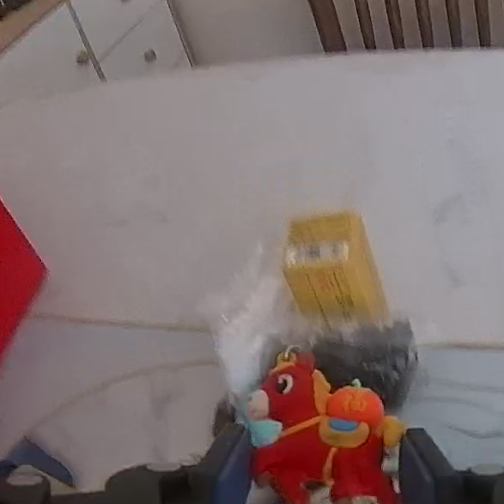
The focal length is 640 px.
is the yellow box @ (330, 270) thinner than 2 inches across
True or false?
true
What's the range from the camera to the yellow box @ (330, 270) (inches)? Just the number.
10.1
